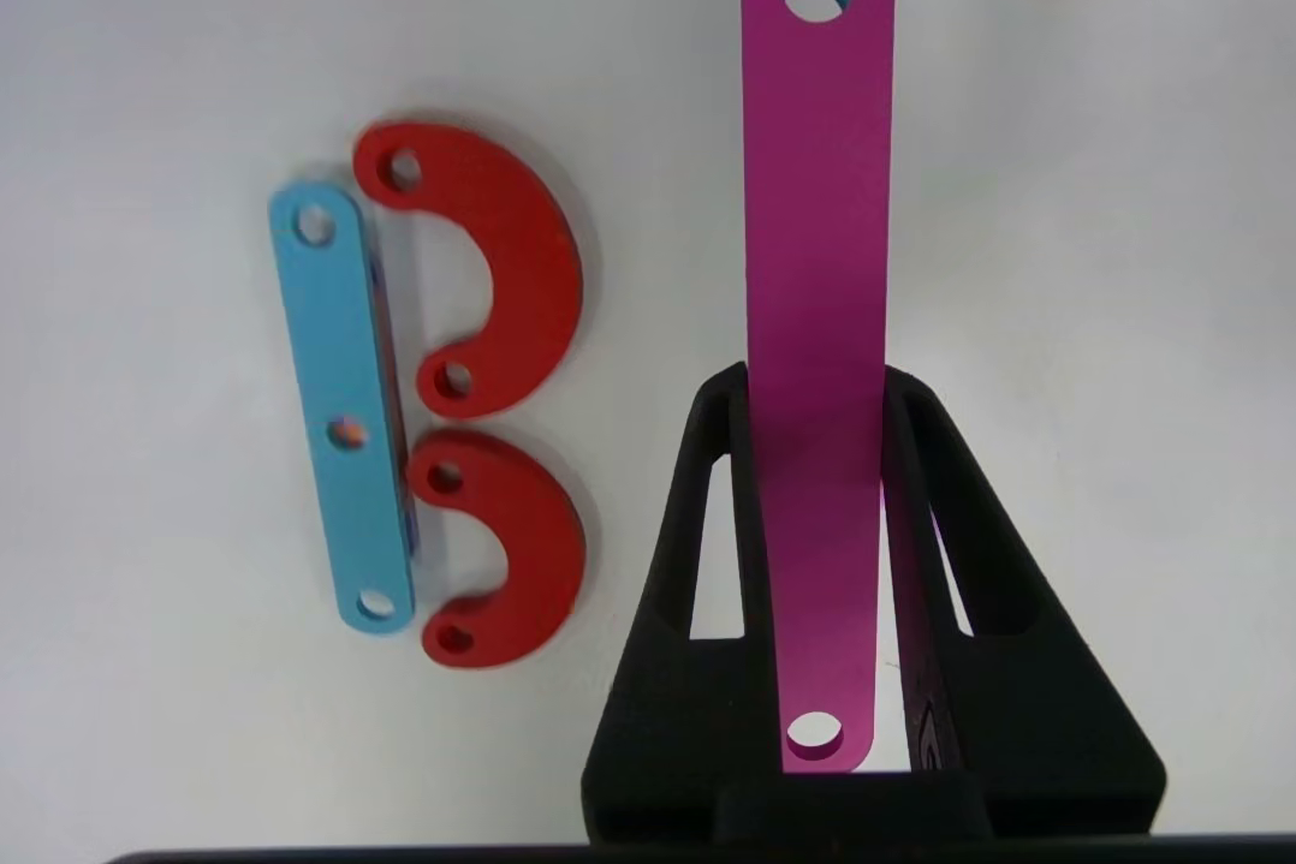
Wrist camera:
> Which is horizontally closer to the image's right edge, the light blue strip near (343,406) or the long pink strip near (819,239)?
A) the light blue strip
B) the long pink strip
B
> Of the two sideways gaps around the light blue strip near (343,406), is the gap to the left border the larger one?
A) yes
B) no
B
